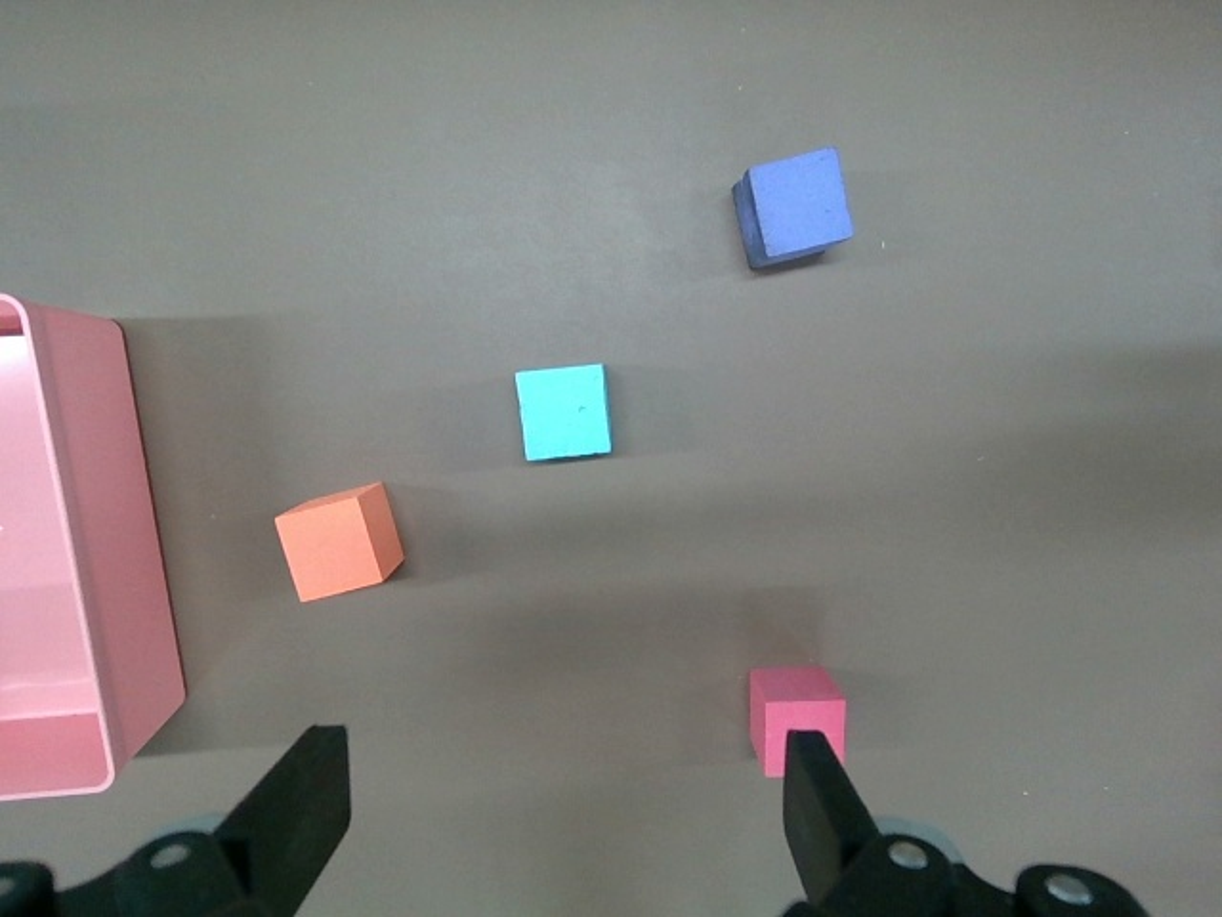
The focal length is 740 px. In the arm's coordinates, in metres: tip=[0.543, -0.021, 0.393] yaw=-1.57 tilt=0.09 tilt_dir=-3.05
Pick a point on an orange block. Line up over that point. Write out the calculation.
Orange block: at (340, 543)
Going straight down, the gripper lands at: (599, 457)
Error right in the picture ≈ -0.177 m
Error up in the picture ≈ -0.045 m
Picture right, in the arm's axes = (cos(yaw), sin(yaw)) = (cos(-1.57), sin(-1.57)) = (0.001, -1.000)
Picture up, in the arm's axes = (-sin(yaw), cos(yaw)) = (1.000, 0.001)
Move = error right × picture right + error up × picture up = -0.177 × (0.001, -1.000) + (-0.045) × (1.000, 0.001) = (-0.045, 0.177) m
Goal = tip + move = (0.543, -0.021) + (-0.045, 0.177) = (0.498, 0.156) m
Distance to move = √((-0.045)² + 0.177²) = 0.183 m
Lined up to begin with (within 0.02 m)? 0.183 ≥ 0.02, so no
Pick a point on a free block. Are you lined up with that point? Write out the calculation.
Free block: at (791, 698)
Going straight down, the gripper lands at: (599, 457)
Error right in the picture ≈ 0.136 m
Error up in the picture ≈ -0.172 m
Picture right, in the arm's axes = (cos(yaw), sin(yaw)) = (cos(-1.57), sin(-1.57)) = (0.001, -1.000)
Picture up, in the arm's axes = (-sin(yaw), cos(yaw)) = (1.000, 0.001)
Move = error right × picture right + error up × picture up = 0.136 × (0.001, -1.000) + (-0.172) × (1.000, 0.001) = (-0.172, -0.136) m
Goal = tip + move = (0.543, -0.021) + (-0.172, -0.136) = (0.371, -0.157) m
Distance to move = √((-0.172)² + (-0.136)²) = 0.219 m
Lined up (within 0.02 m)? 0.219 ≥ 0.02, so no
